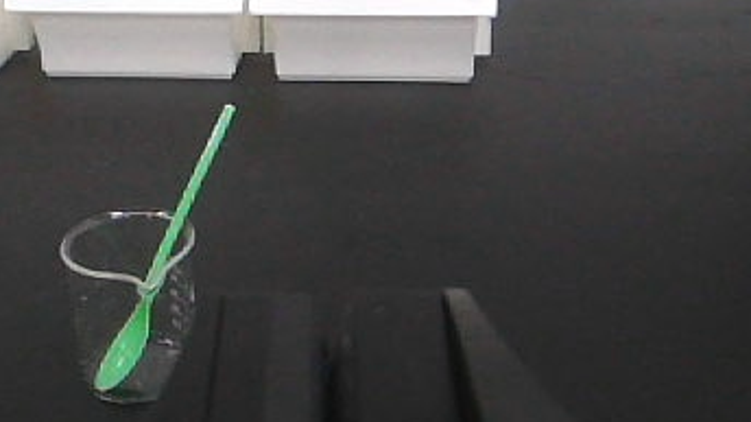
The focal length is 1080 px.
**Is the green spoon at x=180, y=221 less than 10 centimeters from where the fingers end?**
no

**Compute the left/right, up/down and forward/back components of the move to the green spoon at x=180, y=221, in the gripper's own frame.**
left 5.5 centimeters, down 12.5 centimeters, forward 26.4 centimeters

